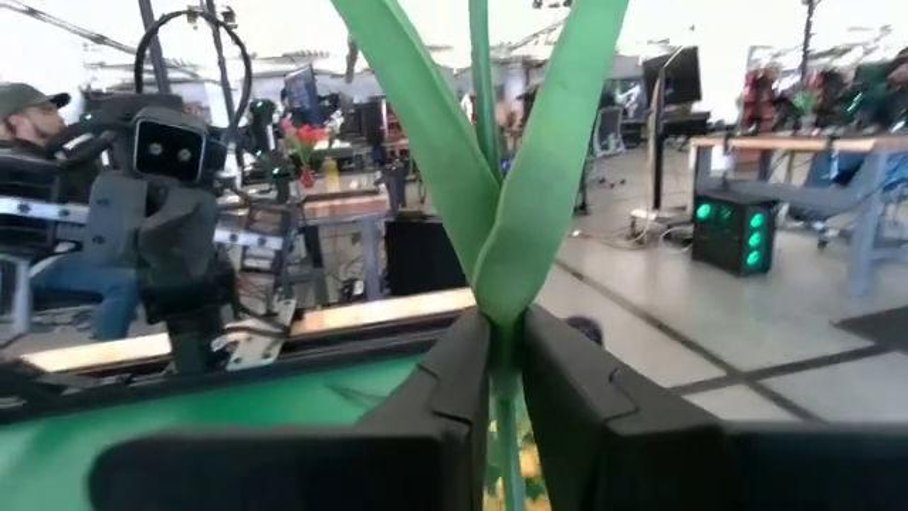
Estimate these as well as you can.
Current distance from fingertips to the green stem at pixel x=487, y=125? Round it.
5 centimetres
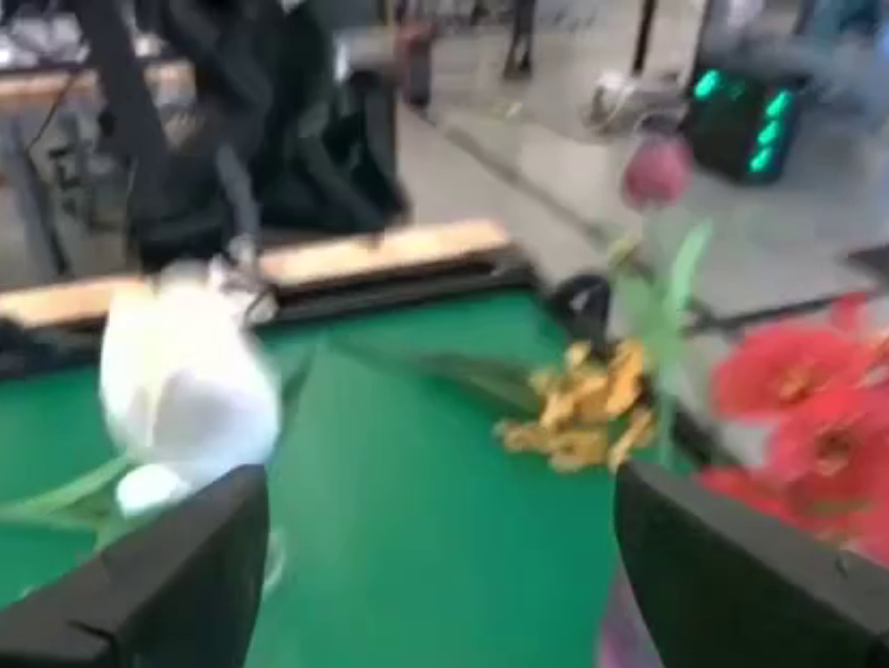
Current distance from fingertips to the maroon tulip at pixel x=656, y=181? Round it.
36 centimetres
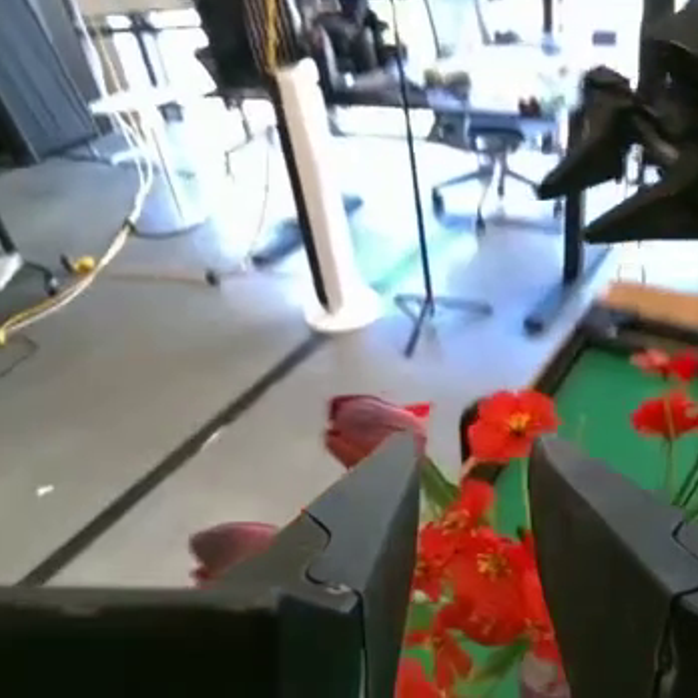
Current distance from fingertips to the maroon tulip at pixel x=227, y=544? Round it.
22 centimetres
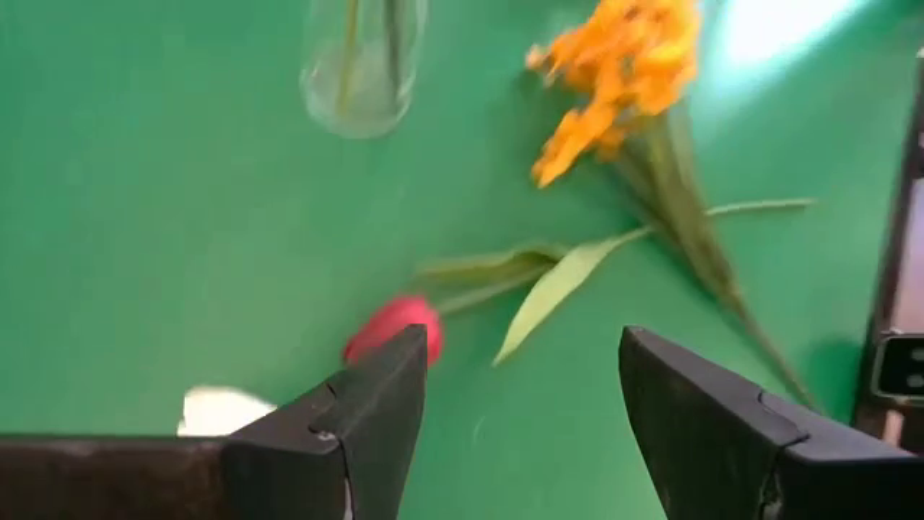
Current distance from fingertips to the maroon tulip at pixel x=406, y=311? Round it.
12 centimetres
